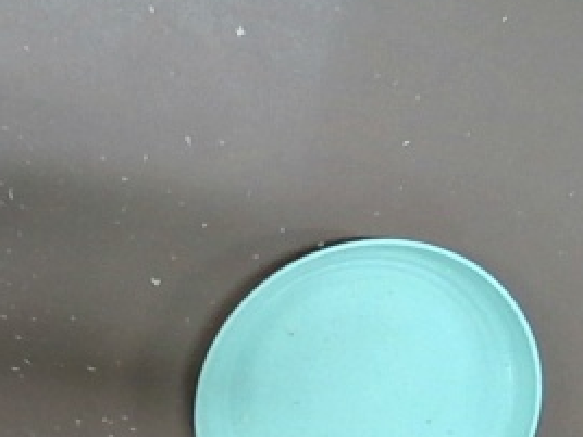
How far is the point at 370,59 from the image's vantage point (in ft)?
1.552

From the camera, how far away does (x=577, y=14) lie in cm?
49.3

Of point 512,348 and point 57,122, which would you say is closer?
point 57,122

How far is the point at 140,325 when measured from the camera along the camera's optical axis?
0.471 m

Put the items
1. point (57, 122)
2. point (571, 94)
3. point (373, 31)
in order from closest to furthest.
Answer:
point (57, 122)
point (373, 31)
point (571, 94)

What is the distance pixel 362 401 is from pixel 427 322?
5.9 centimetres

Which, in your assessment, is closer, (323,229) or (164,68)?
(164,68)

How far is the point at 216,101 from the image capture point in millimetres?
459

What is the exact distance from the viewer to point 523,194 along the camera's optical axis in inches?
19.92

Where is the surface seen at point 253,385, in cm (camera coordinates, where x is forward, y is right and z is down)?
(48.6, -2.2, 9.7)

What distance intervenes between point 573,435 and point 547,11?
0.252 meters

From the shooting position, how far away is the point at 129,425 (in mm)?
481

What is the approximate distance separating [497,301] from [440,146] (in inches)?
3.67

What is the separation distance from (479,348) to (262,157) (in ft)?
0.562

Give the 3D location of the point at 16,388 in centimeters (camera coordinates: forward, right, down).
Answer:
(46.2, -15.7, 9.7)

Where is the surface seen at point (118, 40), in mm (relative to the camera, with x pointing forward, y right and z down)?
(442, -91, -93)

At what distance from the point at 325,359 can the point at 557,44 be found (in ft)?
0.699

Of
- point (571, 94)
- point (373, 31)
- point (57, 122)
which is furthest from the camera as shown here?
point (571, 94)

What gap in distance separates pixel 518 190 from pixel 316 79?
13.3 centimetres

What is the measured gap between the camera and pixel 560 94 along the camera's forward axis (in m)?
0.500

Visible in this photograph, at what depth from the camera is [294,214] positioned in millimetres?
479

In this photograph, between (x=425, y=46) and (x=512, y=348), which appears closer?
(x=425, y=46)

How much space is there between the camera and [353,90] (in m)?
0.474
